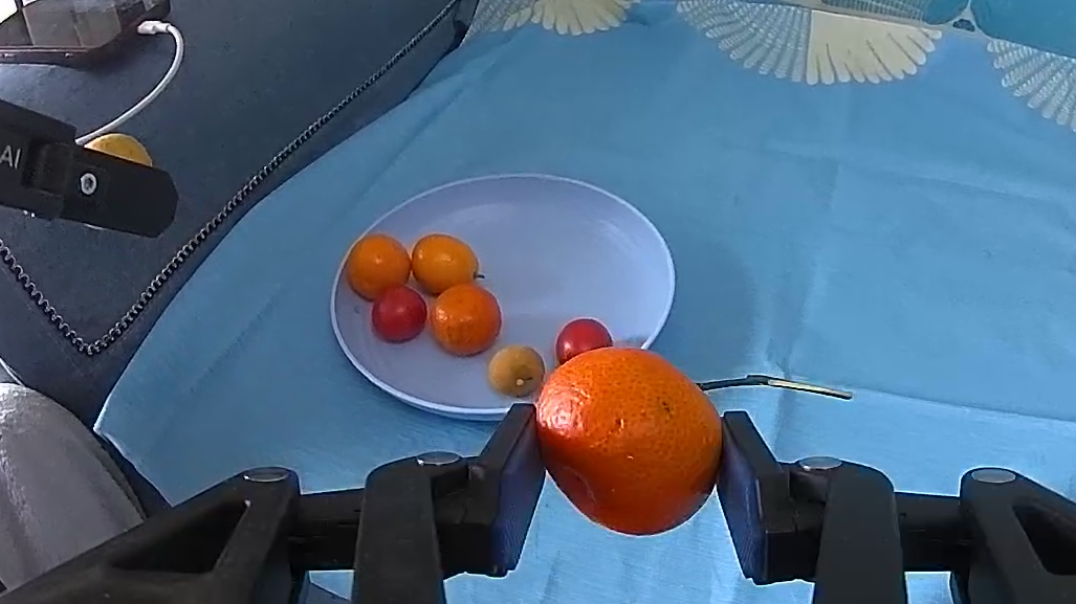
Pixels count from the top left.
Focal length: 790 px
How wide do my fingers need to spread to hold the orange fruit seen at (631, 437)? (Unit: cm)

About 3.4 cm, judging by the image.

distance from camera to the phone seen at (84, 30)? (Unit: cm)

Roughly 39.2 cm from the viewpoint.

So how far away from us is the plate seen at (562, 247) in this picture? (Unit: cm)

The depth is 48.7 cm.

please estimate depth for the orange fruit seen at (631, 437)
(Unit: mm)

The camera is 124 mm from the orange fruit seen at (631, 437).

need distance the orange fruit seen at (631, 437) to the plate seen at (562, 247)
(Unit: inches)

It's about 14.4 in.

